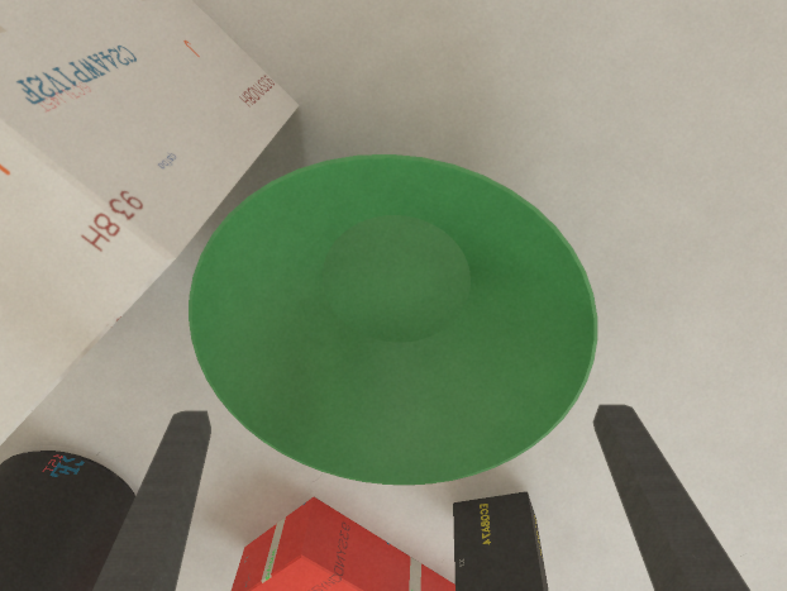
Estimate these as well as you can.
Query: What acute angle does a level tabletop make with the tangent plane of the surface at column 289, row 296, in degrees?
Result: 45
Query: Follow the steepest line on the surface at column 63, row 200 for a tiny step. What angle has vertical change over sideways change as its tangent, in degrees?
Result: 0
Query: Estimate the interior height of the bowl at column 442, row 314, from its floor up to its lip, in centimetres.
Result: 3.7
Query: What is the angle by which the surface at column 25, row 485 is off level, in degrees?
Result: 90
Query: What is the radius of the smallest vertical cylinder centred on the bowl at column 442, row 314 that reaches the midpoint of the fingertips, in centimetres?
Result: 1.7
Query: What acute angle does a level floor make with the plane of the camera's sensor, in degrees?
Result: 33
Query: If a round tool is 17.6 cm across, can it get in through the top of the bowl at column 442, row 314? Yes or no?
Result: no
